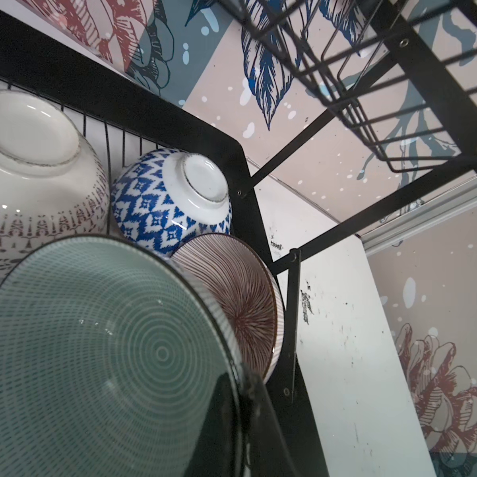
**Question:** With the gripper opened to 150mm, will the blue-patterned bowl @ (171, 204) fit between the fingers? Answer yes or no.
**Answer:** yes

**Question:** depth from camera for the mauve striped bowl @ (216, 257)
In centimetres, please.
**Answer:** 21.2cm

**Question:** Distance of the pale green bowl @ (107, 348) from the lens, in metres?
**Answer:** 0.133m

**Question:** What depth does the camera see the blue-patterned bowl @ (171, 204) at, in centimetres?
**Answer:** 20.8cm

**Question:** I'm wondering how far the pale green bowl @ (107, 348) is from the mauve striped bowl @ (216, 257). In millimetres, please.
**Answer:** 99mm

